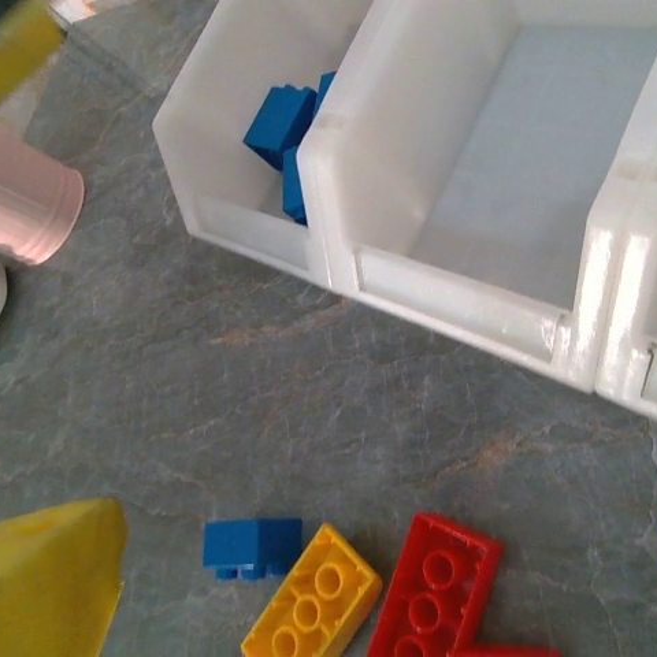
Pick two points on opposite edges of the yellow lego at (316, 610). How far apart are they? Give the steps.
Physical size ≈ 3.6 cm
Opposite edges: (280, 586), (353, 635)
Apparent size = √((353 - 280)² + (635 - 586)²) = 88 px
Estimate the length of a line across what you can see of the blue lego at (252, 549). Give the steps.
Physical size ≈ 2.5 cm
Opposite edges: (252, 519), (252, 579)
Apparent size = 579 - 519 = 60 px
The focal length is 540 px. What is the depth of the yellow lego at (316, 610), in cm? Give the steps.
Distance from the camera = focal length · physical size / apparent size = 540 · 3.6 / 88 = 22.1 cm
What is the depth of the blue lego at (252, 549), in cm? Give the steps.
Distance from the camera = focal length · physical size / apparent size = 540 · 2.5 / 60 = 22.5 cm
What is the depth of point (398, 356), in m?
0.258
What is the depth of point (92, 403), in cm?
35.6
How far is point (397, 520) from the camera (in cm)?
23.3
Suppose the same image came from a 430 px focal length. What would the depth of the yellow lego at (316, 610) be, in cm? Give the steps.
Distance from the camera = focal length · physical size / apparent size = 430 · 3.6 / 88 = 17.6 cm
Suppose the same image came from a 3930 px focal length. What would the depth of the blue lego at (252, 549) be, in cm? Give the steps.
Distance from the camera = focal length · physical size / apparent size = 3930 · 2.5 / 60 = 163.8 cm
